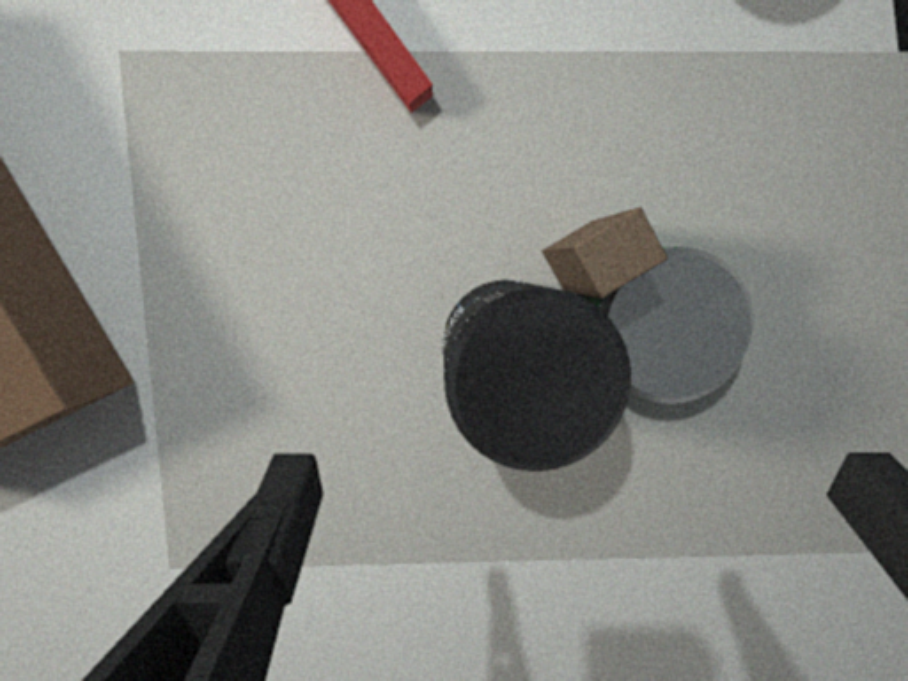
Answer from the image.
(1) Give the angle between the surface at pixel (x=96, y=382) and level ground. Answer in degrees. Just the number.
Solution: 90
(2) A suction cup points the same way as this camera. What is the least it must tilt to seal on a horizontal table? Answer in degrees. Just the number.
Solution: 9
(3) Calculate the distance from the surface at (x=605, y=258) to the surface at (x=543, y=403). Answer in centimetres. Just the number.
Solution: 7
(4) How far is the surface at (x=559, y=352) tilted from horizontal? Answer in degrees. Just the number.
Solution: 0
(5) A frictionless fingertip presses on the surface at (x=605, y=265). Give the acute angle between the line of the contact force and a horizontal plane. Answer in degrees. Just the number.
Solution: 90
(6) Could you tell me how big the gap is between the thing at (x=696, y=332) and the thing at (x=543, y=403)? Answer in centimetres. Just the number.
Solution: 1
